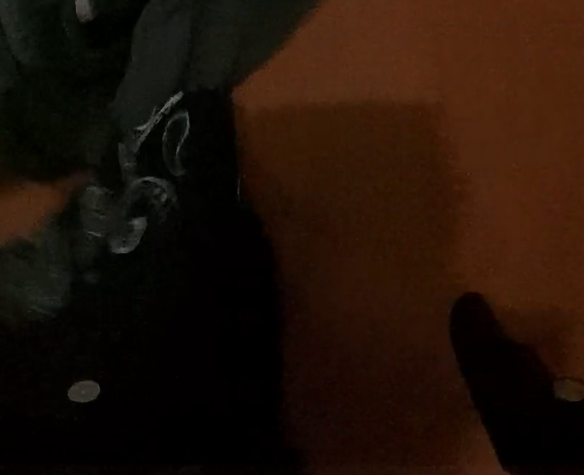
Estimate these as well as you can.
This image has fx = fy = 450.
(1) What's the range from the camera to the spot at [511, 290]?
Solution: Around 138 mm
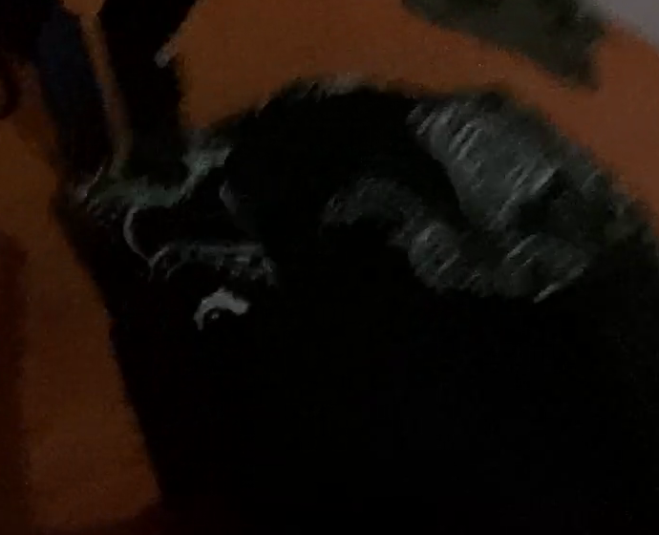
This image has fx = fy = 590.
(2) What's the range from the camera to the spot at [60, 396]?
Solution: Around 180 mm
